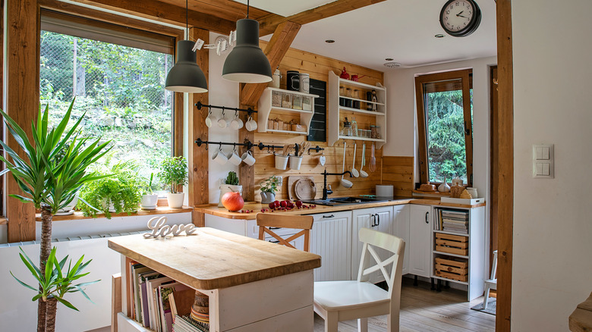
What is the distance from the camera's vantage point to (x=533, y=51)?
203cm

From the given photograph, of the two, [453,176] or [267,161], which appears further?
[453,176]

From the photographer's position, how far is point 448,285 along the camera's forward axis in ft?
15.2

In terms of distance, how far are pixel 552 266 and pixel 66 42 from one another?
332cm

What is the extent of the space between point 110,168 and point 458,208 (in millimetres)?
3216

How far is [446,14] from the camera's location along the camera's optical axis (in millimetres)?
3090

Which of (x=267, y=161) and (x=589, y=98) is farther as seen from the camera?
(x=267, y=161)

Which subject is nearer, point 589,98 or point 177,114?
point 589,98

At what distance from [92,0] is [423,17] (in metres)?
2.47

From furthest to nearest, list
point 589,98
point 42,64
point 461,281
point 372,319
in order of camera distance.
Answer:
point 461,281
point 372,319
point 42,64
point 589,98

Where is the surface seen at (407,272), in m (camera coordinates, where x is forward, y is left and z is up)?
(4.63, -1.18, -1.13)

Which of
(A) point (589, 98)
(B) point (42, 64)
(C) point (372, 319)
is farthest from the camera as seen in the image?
(C) point (372, 319)

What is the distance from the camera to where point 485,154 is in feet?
15.1

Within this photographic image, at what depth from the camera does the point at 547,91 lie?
1.99m

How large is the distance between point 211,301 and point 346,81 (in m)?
3.55

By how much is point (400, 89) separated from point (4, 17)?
3.98 meters

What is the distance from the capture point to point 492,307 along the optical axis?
13.2 feet

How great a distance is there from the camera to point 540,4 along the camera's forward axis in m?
2.01

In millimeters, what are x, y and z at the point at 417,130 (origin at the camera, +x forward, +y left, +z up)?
(5207, -1444, 421)

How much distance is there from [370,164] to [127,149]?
9.43 ft

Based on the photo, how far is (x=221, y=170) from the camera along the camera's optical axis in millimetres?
3846

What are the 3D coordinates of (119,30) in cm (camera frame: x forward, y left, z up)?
(339, 137, 105)

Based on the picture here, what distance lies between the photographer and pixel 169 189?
12.2 ft
